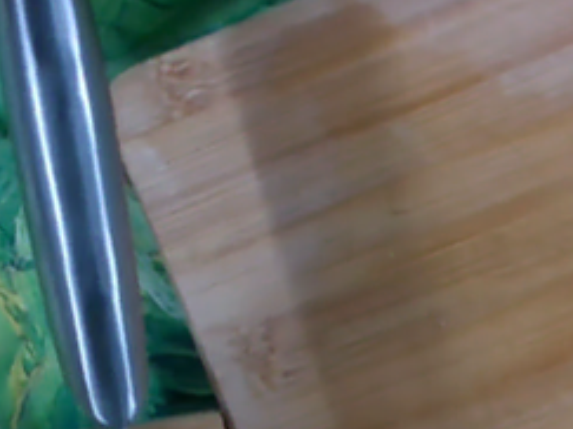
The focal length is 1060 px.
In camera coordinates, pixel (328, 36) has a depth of 30.2 cm.
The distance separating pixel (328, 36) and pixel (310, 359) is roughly 9.0 cm.
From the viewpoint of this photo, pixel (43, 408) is 30.8 cm away.
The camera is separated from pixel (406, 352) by 29.8 cm.
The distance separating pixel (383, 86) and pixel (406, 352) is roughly 7.4 cm.
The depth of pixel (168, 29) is 30.7 cm.
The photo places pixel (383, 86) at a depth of 30.2 cm.
